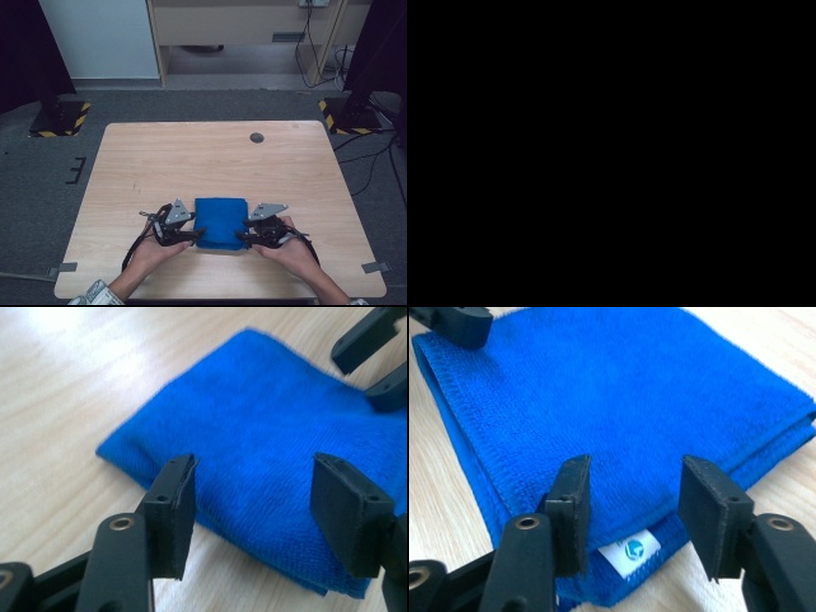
Input: Please report how much more distance separates the camera from the point at (197, 329) than from the point at (114, 456). Measure in cm. Answer in JSON.
Output: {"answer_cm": 9.3}
Input: Between the point at (374, 325) and the point at (304, 377), how much farther out is the latter? Measure in cm. Answer in JSON.
Output: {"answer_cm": 2.8}
Input: At what distance from the camera does the cloth at (274, 447) appear? Measure in cm. Answer in JSON.
Output: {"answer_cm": 15.0}
Input: Where along the depth axis is the point at (18, 407), counting from the camera? Measure in cm. Answer in JSON.
Output: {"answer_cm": 20.9}
